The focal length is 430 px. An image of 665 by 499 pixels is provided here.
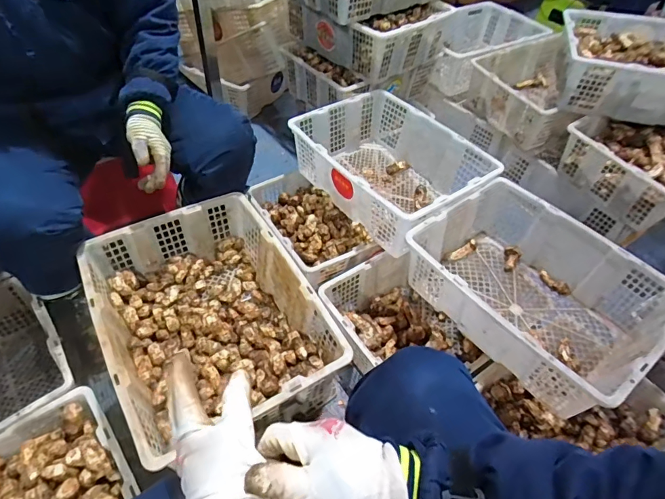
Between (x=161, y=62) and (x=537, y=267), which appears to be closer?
(x=161, y=62)

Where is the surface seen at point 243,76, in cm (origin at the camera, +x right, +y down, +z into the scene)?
(-32.4, -62.7, 155.1)

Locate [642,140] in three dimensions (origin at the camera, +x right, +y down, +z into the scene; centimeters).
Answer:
(88.9, -31.4, 123.6)

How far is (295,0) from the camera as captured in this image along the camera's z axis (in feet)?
4.339

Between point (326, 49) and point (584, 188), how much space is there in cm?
91.0

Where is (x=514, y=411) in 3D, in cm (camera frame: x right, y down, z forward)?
(38.8, 34.6, 91.5)

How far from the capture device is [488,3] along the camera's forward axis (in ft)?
5.761

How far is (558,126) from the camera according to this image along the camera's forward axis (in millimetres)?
1434

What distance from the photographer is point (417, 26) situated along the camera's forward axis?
4.008 feet

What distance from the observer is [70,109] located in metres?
0.822

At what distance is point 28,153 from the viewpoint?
745 millimetres

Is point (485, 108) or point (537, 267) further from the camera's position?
point (485, 108)

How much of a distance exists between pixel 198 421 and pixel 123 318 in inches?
20.98

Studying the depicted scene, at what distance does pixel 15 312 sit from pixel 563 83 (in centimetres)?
159.2

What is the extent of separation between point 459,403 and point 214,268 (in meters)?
0.652

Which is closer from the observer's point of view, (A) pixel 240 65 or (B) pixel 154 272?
(B) pixel 154 272

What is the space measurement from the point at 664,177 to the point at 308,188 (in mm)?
1001

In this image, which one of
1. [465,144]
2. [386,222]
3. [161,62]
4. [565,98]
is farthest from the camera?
[565,98]

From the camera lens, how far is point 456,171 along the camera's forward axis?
1.179 metres

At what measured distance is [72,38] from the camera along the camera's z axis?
73.8 centimetres

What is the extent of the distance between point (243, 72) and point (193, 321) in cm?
103.8

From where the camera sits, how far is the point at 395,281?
1261 mm

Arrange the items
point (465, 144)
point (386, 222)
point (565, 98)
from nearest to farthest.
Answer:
point (386, 222)
point (465, 144)
point (565, 98)
